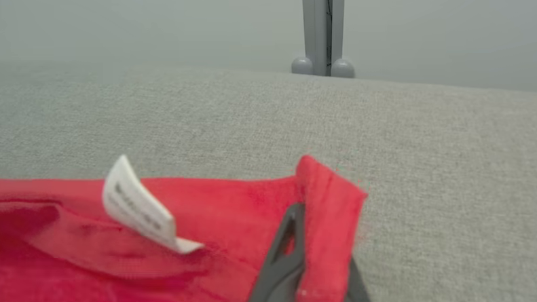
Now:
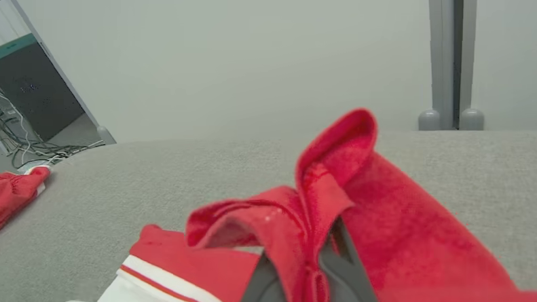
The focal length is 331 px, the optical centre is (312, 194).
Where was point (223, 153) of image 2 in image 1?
[19, 77]
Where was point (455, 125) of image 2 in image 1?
[328, 77]
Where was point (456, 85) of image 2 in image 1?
[328, 34]
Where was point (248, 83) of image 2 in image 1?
[98, 2]
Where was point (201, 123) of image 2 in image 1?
[46, 49]
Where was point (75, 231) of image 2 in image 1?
out of view
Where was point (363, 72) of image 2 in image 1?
[231, 5]
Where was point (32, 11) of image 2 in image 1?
out of view
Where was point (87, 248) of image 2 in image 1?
out of view
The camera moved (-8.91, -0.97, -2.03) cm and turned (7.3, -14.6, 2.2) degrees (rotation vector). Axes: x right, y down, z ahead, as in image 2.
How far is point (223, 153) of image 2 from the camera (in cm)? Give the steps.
In image 1: (19, 77)
Lens distortion: too large to triangulate
Depth ≈ 40.4 cm
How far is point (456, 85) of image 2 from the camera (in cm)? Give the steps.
In image 1: (328, 34)
Lens distortion: small
Without the rotation = (328, 34) rotated by (-7.3, 14.6, -2.2) degrees = (407, 76)
Shift in x = 407 - 456 = -49 px
Pixels from centre = 407 - 312 = 95 px
Depth = (focal length · move right - pixels from centre · move ahead) / shift = (331 · (-8.91) - 95 · (-2.03)) / (-49) = (-2949.21 - (-192.85)) / (-49) = -2756.36 / (-49) = 56.3 cm
